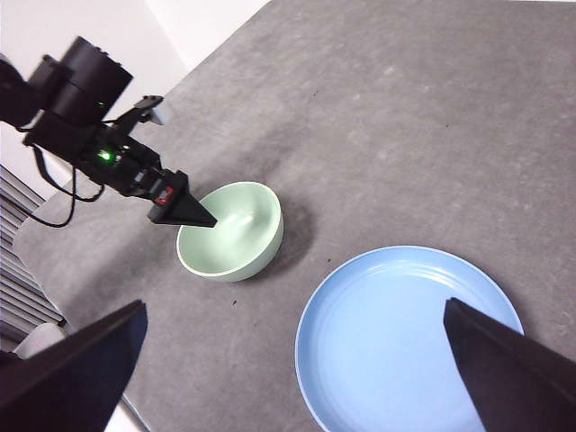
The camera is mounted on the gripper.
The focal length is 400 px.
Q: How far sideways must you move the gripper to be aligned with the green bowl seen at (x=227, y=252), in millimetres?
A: Close to 89 millimetres to the left.
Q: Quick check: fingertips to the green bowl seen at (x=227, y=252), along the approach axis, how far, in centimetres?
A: 37.3 centimetres more.
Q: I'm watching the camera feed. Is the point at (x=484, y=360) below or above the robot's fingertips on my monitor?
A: The point at (x=484, y=360) appears below the robot's fingertips in the frame.
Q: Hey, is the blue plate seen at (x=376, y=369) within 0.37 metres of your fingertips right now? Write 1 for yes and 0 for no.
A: 1
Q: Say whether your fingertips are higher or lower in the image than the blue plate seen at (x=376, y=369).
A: The fingertips are higher in the image.
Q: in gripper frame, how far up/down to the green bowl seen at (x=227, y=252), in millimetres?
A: Move the gripper 166 millimetres down.
